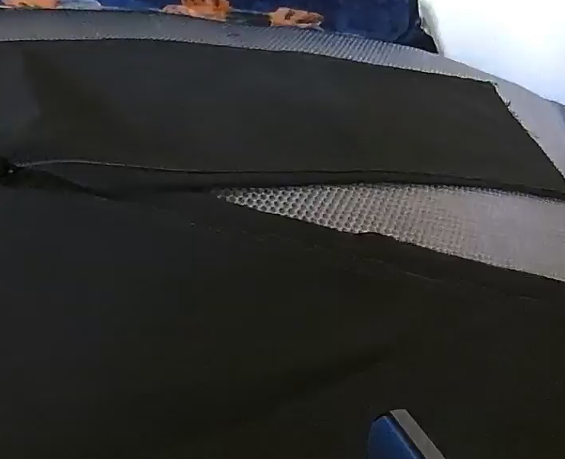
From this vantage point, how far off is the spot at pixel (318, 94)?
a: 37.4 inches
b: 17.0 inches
b
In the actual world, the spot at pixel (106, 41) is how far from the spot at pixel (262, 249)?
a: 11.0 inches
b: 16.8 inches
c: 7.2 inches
a
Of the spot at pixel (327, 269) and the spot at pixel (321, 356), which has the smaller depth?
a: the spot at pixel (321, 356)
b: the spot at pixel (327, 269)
a
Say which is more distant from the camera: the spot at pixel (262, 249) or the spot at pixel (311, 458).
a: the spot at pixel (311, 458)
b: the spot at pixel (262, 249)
b
